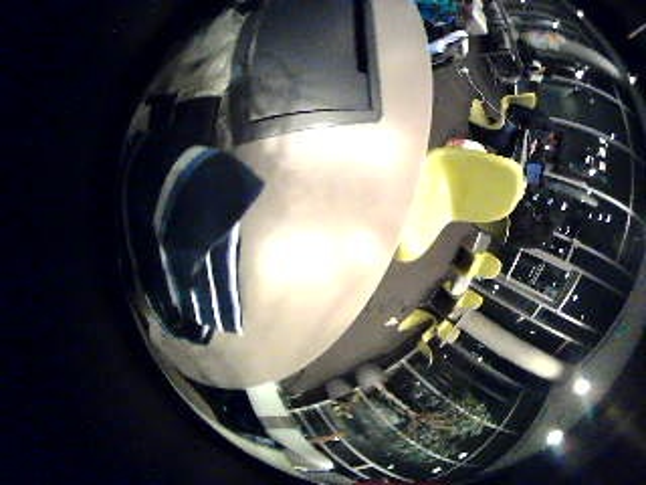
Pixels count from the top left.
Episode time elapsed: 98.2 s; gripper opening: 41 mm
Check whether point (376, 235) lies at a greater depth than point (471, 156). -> no
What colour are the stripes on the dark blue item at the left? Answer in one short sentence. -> The stripes are white.
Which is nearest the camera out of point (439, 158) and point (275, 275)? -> point (275, 275)
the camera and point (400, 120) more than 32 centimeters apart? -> no
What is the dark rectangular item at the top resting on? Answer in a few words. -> A pale table
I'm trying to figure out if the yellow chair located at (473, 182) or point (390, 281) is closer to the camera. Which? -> the yellow chair located at (473, 182)
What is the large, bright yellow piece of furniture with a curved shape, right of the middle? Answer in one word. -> Chair
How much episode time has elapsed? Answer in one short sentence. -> The elapsed episode time is 98.2 s.
